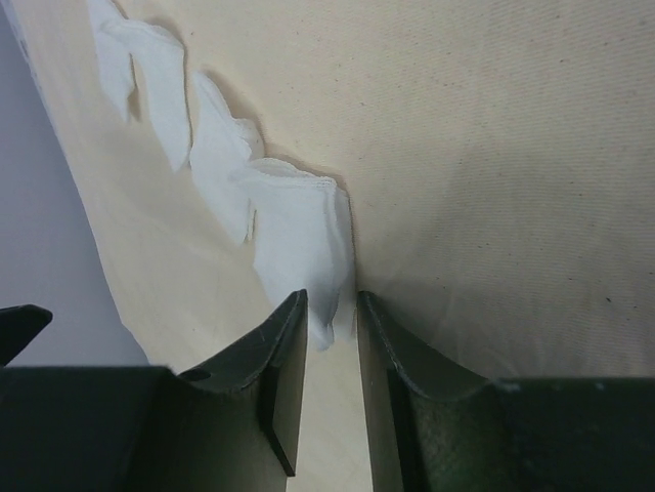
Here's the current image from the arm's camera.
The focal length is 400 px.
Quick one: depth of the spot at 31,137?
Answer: It's 520 millimetres away.
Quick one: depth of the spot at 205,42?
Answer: It's 155 millimetres away.
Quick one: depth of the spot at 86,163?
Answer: It's 408 millimetres away.
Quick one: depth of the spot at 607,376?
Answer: It's 89 millimetres away.
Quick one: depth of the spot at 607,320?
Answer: It's 84 millimetres away.
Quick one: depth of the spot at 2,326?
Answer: It's 190 millimetres away.
